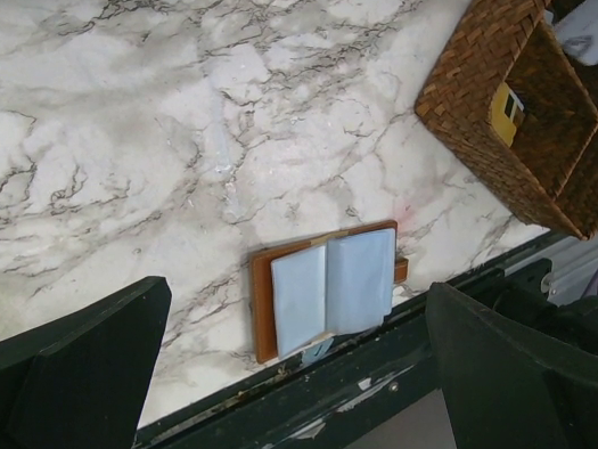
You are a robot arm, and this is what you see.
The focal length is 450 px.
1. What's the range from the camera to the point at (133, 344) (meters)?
0.122 meters
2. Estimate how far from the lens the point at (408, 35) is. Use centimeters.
38.2 centimeters
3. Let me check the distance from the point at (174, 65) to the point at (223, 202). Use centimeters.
10.1 centimeters
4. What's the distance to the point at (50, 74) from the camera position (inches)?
10.5 inches
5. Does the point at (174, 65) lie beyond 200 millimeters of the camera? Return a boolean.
true
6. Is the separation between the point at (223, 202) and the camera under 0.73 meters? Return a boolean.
true
